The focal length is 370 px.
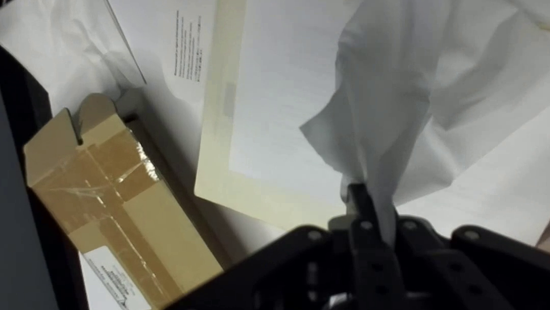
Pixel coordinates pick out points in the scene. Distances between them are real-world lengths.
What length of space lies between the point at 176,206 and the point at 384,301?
0.233 metres

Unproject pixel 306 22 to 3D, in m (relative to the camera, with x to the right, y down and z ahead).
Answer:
(0.019, -0.079, 0.226)

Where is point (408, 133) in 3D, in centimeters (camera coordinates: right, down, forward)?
(5.5, -0.9, 15.1)

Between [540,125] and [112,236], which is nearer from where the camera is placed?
[540,125]

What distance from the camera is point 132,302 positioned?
14.26 inches

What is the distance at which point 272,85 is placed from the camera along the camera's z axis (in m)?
0.247

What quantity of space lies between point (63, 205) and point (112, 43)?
0.148 m

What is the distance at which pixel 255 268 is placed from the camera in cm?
10.3

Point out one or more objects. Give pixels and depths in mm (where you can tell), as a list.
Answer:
- tissue [385,79]
- paper [283,110]: 251 mm

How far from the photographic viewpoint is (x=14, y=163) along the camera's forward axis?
1.451 meters

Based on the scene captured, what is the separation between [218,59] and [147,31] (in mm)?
92

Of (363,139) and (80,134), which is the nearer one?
(363,139)

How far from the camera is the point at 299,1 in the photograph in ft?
0.733

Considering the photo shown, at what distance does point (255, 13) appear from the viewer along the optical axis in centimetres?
23.5

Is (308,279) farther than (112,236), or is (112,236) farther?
(112,236)

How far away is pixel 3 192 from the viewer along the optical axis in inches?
56.18

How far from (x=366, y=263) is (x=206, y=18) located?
237 millimetres

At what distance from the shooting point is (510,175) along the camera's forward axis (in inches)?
8.55
